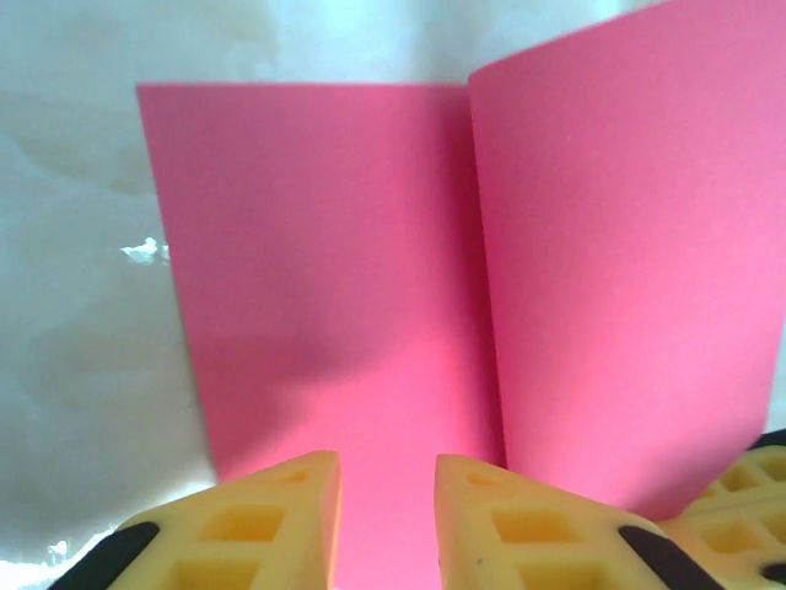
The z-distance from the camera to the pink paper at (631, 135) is 0.083 m.
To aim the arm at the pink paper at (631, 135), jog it 0.042 m right and 0.061 m up.
